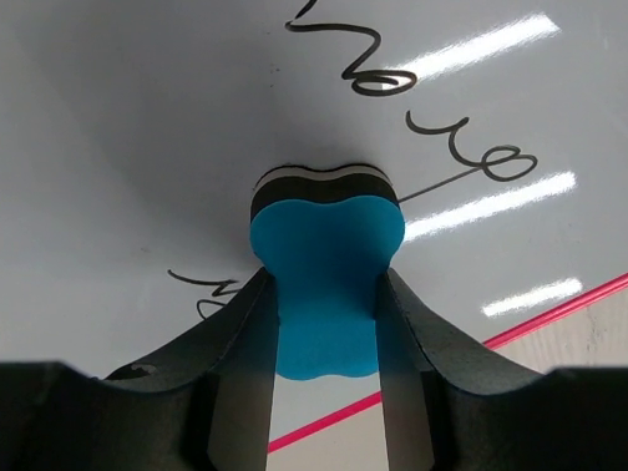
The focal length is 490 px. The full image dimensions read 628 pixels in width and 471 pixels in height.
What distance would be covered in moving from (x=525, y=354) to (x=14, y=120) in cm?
19.7

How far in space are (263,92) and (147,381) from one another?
79mm

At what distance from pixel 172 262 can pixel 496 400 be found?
130 millimetres

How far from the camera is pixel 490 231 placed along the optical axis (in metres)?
0.156

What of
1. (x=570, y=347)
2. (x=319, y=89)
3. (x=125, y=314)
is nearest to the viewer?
(x=319, y=89)

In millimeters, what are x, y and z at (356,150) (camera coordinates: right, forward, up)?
(12, 135, 24)

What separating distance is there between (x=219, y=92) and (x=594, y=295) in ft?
0.502

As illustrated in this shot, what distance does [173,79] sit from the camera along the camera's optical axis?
119 mm

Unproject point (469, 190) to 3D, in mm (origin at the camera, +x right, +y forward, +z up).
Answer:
(47, 146, 14)

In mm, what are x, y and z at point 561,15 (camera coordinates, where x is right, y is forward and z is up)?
(62, 117, 55)

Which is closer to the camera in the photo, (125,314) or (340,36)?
(340,36)

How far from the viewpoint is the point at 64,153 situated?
132 mm

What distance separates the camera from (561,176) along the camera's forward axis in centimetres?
14.6

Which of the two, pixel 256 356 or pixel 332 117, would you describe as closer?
pixel 256 356

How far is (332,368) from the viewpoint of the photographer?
0.157 metres

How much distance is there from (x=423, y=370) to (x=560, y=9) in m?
0.098

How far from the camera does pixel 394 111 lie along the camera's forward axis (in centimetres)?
12.9

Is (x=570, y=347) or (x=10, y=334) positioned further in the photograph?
(x=570, y=347)

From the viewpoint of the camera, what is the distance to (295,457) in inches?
9.81

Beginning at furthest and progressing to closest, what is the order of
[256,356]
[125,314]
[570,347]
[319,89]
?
[570,347]
[125,314]
[319,89]
[256,356]

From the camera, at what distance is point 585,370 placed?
3.4cm

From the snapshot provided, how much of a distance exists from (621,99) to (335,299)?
0.099 m

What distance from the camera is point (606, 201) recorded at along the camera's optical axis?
0.154 m
